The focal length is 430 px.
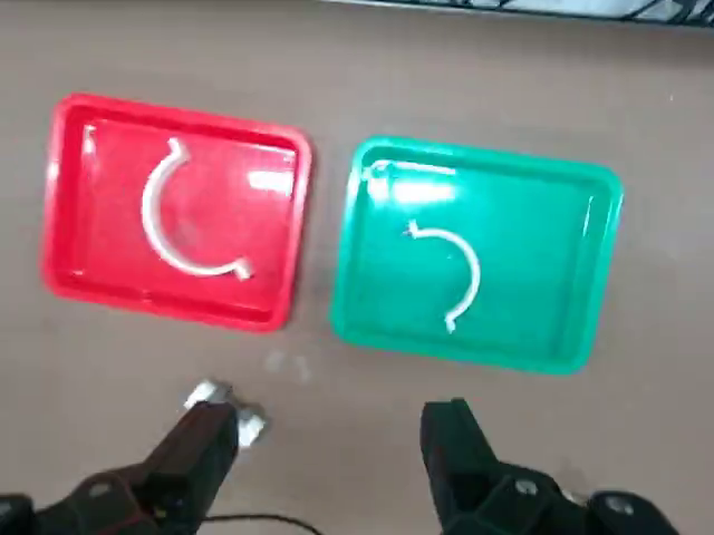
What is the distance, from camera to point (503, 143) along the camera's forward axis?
544 mm

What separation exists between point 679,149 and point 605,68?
139mm

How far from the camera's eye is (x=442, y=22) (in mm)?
531

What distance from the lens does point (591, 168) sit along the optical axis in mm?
520

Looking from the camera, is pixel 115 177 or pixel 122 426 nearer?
pixel 115 177

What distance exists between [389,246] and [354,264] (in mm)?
52

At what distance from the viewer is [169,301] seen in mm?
580

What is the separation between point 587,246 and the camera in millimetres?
542

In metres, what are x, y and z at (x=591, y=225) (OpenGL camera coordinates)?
(0.290, 0.058, -0.538)

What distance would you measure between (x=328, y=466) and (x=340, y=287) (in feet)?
0.849

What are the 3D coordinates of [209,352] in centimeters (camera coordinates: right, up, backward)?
(-20.9, -11.1, -59.4)

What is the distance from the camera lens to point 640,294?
0.556 meters

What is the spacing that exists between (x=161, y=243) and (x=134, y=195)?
0.076m

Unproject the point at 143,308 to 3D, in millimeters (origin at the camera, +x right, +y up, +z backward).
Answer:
(-287, -48, -567)

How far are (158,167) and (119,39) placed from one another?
6.67 inches

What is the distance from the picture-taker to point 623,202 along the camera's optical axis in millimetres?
544

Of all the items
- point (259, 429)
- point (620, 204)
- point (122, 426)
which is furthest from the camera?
point (122, 426)

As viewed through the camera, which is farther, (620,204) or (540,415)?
(540,415)

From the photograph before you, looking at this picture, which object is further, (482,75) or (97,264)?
(97,264)

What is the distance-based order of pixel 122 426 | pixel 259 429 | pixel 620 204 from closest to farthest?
pixel 620 204, pixel 259 429, pixel 122 426

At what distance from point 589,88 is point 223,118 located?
0.457 m

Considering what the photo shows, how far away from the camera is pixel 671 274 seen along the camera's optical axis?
21.71 inches

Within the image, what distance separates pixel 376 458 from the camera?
0.598 m
